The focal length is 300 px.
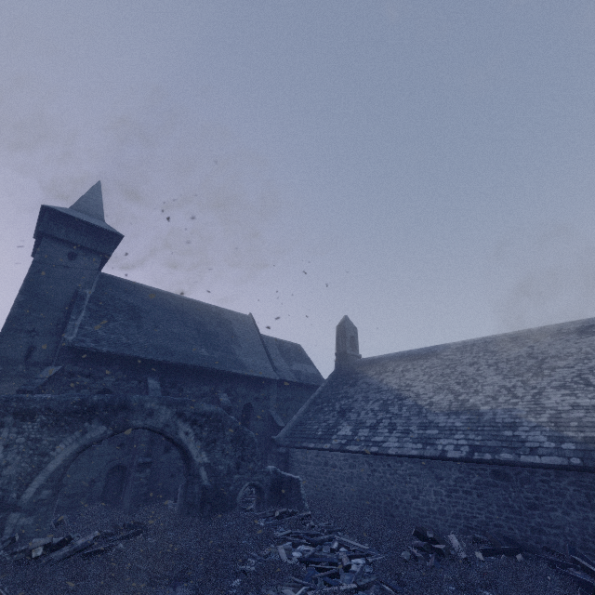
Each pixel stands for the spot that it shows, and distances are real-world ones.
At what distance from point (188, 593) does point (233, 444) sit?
274 inches

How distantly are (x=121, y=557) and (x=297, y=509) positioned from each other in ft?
22.1

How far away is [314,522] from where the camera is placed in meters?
11.9

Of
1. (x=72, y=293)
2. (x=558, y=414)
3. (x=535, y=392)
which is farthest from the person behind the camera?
(x=72, y=293)

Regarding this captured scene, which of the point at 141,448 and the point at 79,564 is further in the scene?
the point at 141,448

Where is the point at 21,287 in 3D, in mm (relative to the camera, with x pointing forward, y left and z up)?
(16016, 14839, 526)

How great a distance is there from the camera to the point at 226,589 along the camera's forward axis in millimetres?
7160

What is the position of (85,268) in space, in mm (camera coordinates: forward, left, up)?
(18344, 13099, 1806)

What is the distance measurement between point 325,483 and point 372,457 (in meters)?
3.35

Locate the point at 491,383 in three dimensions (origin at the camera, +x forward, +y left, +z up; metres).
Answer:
(14.17, -9.23, -4.10)

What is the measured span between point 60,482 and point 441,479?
13.9m

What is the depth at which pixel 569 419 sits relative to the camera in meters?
10.6

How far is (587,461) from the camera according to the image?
29.8 ft

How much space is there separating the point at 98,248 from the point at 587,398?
25.7 meters

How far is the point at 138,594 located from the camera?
638cm

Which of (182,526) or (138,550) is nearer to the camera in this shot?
(138,550)

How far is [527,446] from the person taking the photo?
34.4 ft

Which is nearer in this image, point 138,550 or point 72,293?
point 138,550

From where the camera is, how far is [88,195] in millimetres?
20969

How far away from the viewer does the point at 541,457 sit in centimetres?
988

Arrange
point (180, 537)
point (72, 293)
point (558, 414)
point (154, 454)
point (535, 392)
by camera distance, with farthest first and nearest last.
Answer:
point (72, 293)
point (154, 454)
point (535, 392)
point (558, 414)
point (180, 537)

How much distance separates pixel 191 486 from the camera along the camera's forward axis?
40.9 feet

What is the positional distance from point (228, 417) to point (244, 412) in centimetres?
646
